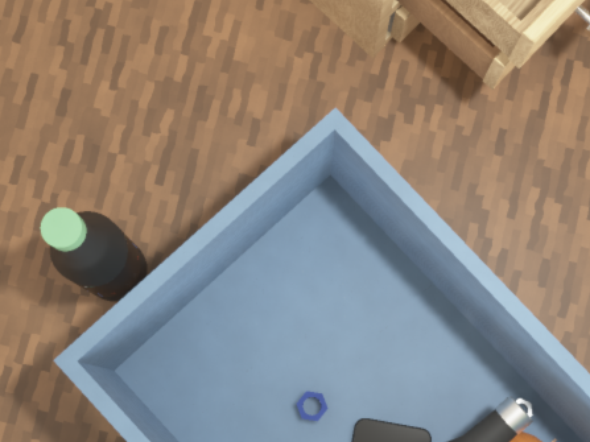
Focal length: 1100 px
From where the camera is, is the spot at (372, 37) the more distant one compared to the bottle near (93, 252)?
Yes
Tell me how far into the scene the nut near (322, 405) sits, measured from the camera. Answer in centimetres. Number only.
100.6
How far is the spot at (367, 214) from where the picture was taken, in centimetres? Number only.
105.1
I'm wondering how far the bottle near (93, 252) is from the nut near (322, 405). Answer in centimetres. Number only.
26.9
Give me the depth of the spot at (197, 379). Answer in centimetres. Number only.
102.5
